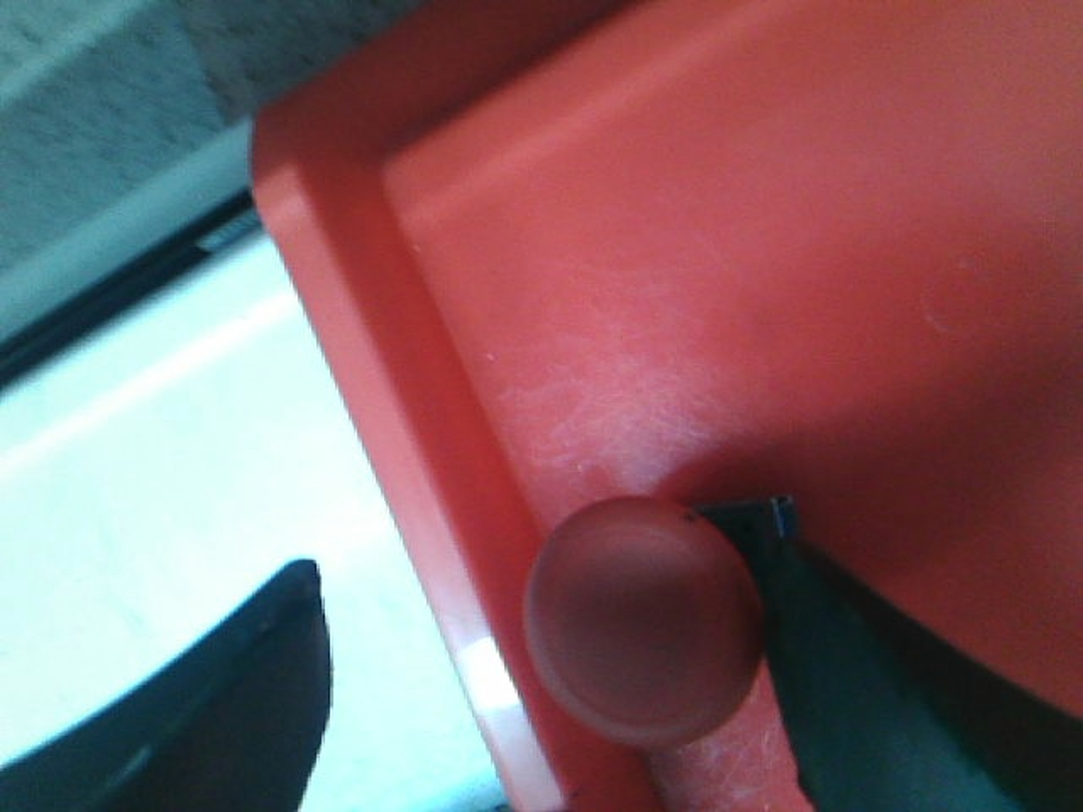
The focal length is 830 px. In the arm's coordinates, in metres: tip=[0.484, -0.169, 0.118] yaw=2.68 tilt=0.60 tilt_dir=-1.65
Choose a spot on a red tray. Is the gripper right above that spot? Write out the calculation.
Red tray: pixel (686, 249)
Spot straight below the gripper: (569, 611)
Gap right in the image ≈ 0.014 m
Gap up in the image ≈ 0.083 m
Image right, in the arm's axes = (cos(yaw), sin(yaw)) = (cos(2.68), sin(2.68)) = (-0.895, 0.445)
Image up, in the arm's axes = (-sin(yaw), cos(yaw)) = (-0.445, -0.895)
Move = gap right × image right + gap up × image up = 0.014 × (-0.895, 0.445) + 0.083 × (-0.445, -0.895) = (-0.049, -0.068) m
Goal = tip + move = (0.484, -0.169) + (-0.049, -0.068) = (0.435, -0.237) m
Distance to move = √((-0.049)² + (-0.068)²) = 0.084 m
Lined up (within 0.02 m)? 0.084 ≥ 0.02, so no
